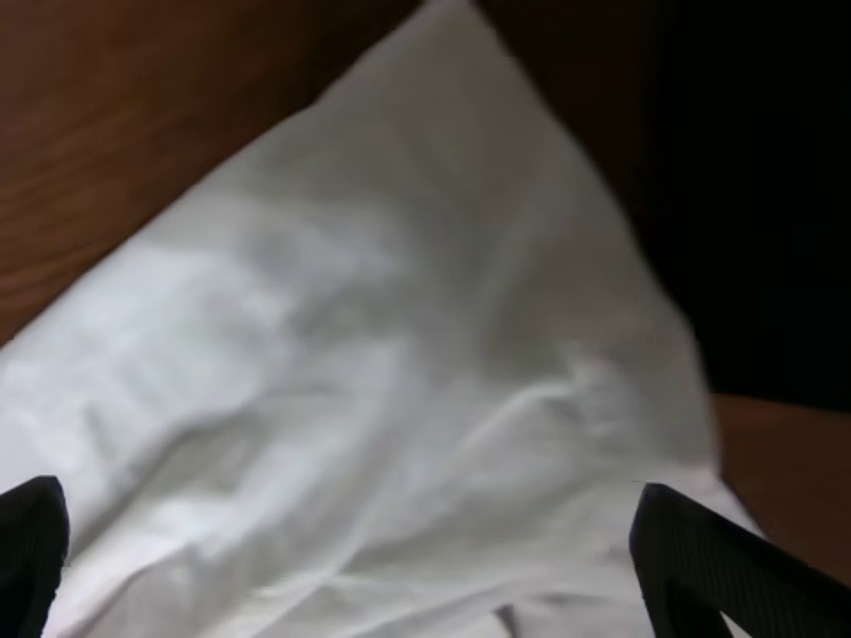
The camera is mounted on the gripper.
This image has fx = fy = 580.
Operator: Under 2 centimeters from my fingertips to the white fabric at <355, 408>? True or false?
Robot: false
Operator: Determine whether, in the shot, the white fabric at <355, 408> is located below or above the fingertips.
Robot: above
